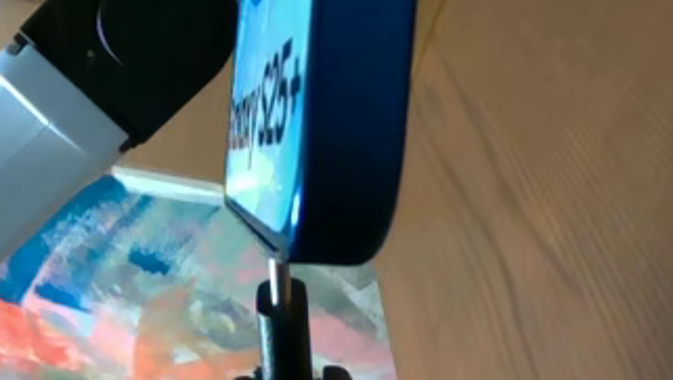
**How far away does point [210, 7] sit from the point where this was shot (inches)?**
Around 8.8 in.

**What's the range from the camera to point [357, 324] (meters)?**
About 1.050 m from the camera.

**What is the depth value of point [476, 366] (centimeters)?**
54.3 cm.

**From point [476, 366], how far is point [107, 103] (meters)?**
I get 0.399 m.

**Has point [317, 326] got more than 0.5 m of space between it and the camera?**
Yep.

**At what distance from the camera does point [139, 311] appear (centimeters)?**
Point [139, 311] sits about 101.3 cm away.

